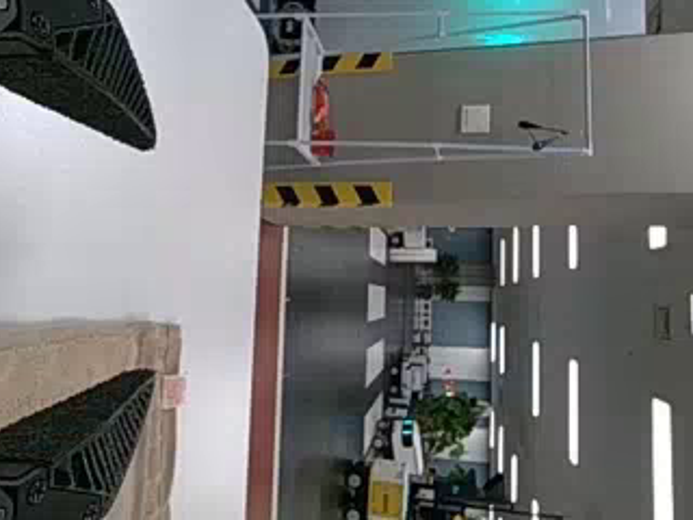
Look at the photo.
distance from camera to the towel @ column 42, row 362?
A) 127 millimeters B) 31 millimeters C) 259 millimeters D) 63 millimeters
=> C
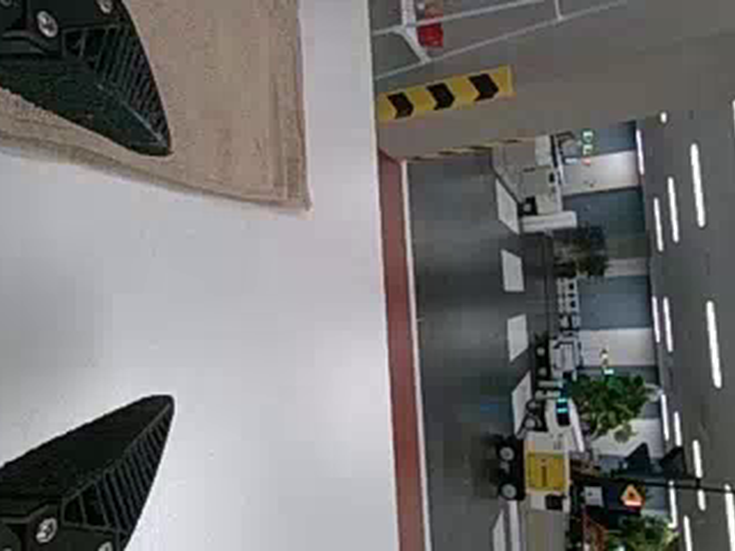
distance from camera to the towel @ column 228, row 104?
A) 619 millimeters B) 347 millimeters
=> B
